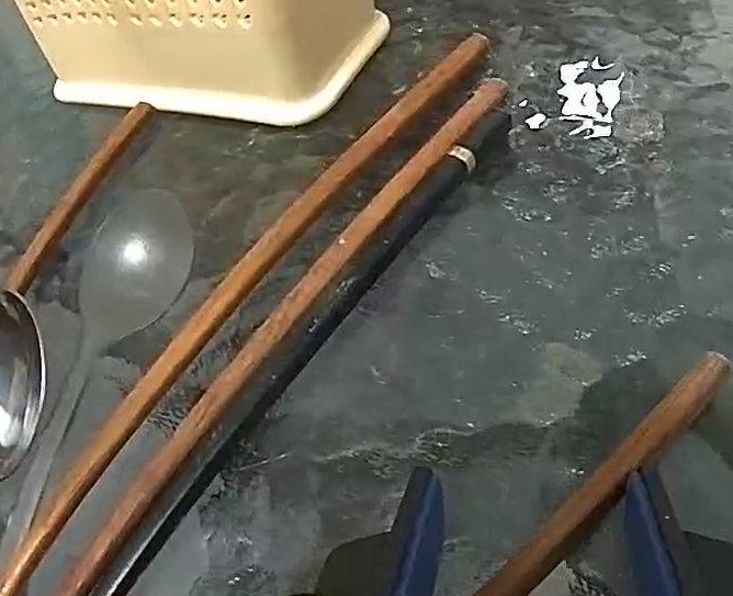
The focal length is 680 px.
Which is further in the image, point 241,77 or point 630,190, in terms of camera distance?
point 241,77

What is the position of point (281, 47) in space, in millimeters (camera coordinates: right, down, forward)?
(-27, -72, 188)

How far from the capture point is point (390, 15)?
239 mm

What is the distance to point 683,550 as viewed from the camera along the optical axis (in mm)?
83

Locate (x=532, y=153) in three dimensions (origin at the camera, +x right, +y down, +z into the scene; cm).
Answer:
(4.6, -4.1, 18.4)

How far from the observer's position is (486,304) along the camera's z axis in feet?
0.518

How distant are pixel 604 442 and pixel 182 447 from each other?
91 millimetres

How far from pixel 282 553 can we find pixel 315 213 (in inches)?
3.37

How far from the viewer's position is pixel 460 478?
13.5 cm

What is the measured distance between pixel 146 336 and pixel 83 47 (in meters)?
0.121

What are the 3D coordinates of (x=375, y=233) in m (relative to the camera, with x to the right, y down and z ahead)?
(0.002, -0.016, 0.170)

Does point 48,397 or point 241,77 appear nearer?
point 48,397

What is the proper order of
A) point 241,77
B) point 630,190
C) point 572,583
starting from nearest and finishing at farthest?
1. point 572,583
2. point 630,190
3. point 241,77

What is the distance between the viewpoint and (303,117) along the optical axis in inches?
8.06

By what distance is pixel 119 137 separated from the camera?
218mm

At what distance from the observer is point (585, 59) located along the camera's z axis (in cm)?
20.5

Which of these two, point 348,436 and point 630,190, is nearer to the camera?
point 348,436

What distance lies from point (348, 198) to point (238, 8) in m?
0.064

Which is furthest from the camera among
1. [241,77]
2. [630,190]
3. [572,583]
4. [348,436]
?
[241,77]

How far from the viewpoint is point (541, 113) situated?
0.192 m

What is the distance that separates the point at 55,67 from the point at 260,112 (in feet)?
0.346

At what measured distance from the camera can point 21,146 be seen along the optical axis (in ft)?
0.798

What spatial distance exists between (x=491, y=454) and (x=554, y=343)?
0.031 metres
